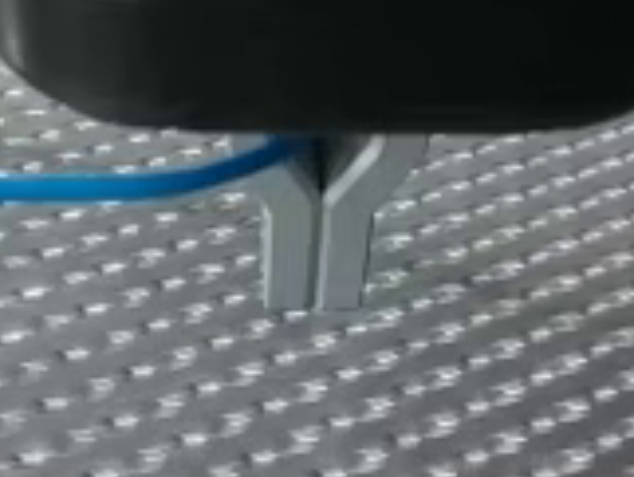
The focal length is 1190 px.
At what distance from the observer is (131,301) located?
37.2 cm

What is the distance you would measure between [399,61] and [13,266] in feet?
0.978

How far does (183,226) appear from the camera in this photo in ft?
1.309

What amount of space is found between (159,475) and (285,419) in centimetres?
4.3

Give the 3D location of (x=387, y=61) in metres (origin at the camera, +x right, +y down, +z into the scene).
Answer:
(0.005, -0.013, 0.091)

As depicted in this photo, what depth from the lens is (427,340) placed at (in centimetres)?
38.3

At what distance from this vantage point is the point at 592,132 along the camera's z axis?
1.648 feet

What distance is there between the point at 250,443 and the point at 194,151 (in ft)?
0.437

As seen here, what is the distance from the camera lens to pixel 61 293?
363 millimetres

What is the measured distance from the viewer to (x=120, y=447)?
324 millimetres

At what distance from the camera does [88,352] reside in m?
0.347

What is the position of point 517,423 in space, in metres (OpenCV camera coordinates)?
(0.060, 0.055, 0.364)

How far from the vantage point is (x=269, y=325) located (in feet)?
1.228

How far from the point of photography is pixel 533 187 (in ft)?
1.515

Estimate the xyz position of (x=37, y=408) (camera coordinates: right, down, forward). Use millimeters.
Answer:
(-78, 47, 329)

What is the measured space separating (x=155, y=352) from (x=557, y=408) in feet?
0.408
